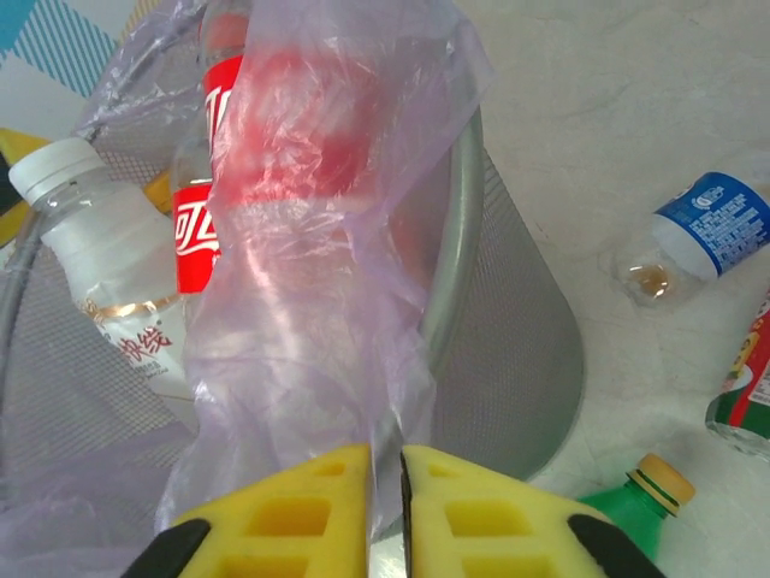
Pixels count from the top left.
Question: On a centred gripper, which side is a bumper pad against the blue-labelled bottle at pixel (712,224) least needed, right or left?
[A] left [B] right
Answer: A

Question: Going to the blue-labelled bottle at pixel (712,224) and then back again, does the gripper move rightward first, in the camera's view?
[A] yes [B] no
Answer: A

